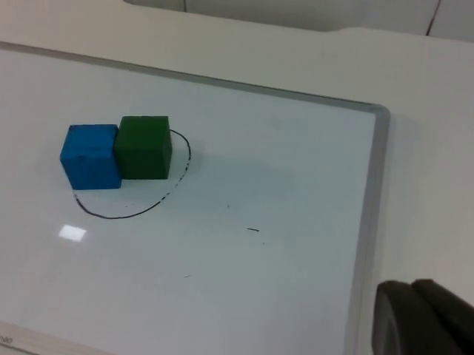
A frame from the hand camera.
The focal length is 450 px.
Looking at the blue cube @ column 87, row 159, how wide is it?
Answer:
Probably around 5.0 cm.
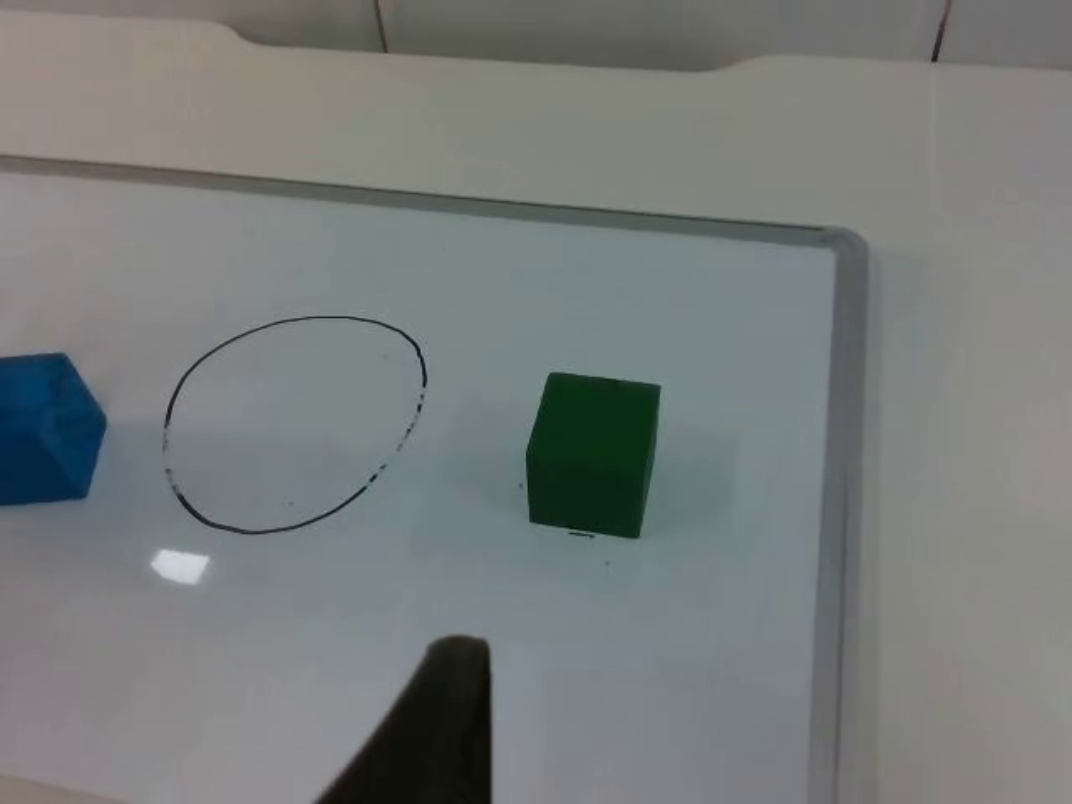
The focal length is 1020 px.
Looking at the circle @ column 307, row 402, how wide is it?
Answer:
Probably around 12.4 cm.
